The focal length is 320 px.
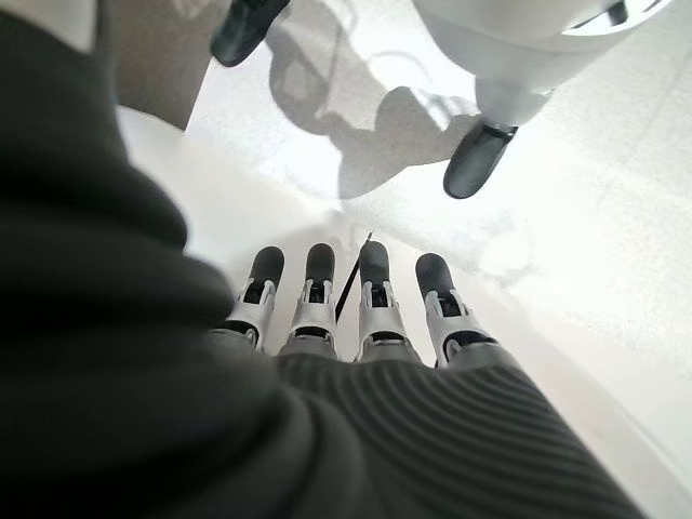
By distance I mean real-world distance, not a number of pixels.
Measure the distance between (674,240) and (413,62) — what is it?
0.470m

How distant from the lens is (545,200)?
48.6 centimetres

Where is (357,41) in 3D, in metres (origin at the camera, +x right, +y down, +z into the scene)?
(0.064, -0.346, 0.509)

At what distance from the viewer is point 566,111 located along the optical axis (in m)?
0.464

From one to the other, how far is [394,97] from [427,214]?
193mm

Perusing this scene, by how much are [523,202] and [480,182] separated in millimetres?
78

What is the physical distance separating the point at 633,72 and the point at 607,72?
0.116 ft

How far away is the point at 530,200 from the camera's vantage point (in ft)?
1.611

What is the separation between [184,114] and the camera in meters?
0.579

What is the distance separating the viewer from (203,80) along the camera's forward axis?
1.886ft

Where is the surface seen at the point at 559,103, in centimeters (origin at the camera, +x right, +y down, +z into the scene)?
(35.5, -22.9, 46.4)

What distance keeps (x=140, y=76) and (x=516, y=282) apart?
29.53 inches

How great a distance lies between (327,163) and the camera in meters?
0.548

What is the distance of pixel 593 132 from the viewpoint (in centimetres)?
46.1

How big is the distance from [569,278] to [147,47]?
2.686ft

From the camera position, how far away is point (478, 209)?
1.665 feet

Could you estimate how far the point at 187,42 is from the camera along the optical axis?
565mm

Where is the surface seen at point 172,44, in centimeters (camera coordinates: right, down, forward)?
(-25.8, -38.3, 57.2)
